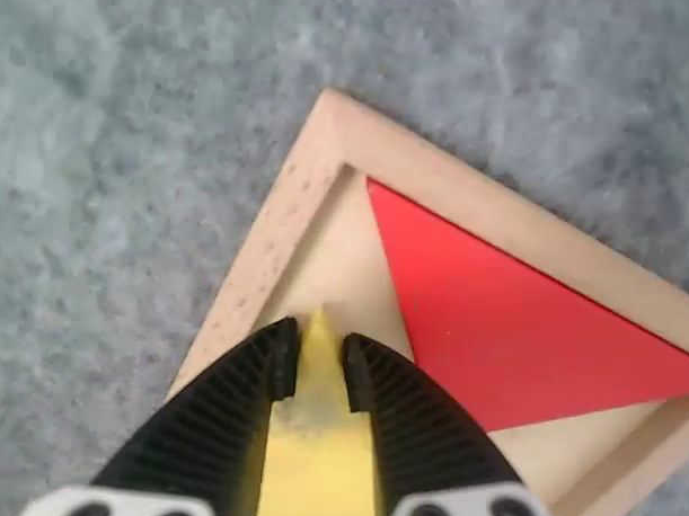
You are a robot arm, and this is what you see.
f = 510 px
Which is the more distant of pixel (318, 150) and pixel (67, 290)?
pixel (67, 290)
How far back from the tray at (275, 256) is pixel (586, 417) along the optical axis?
around 2.4 cm
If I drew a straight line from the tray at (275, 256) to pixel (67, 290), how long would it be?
around 5.5 cm
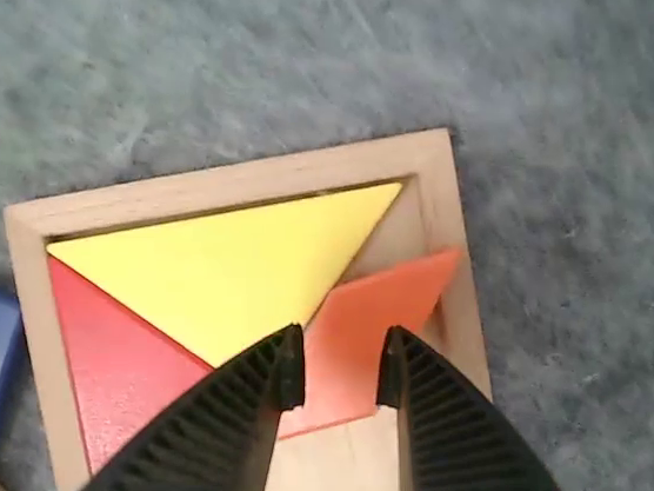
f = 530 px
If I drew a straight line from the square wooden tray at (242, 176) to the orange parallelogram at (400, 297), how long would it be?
around 5.5 cm
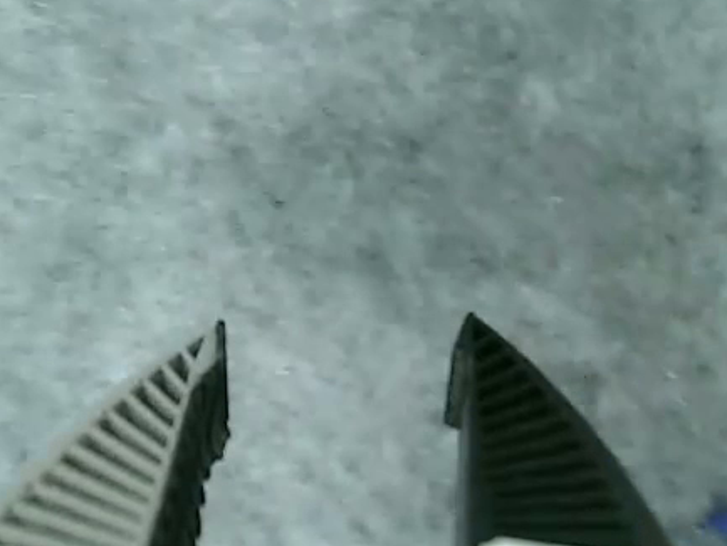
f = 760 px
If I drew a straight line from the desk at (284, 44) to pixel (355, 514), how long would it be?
around 10.7 cm
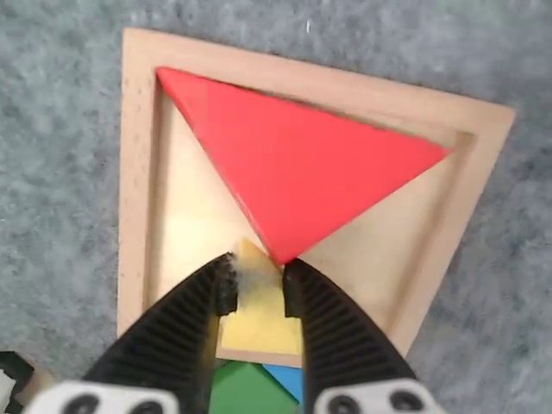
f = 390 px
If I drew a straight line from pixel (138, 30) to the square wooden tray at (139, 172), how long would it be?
around 4.5 cm
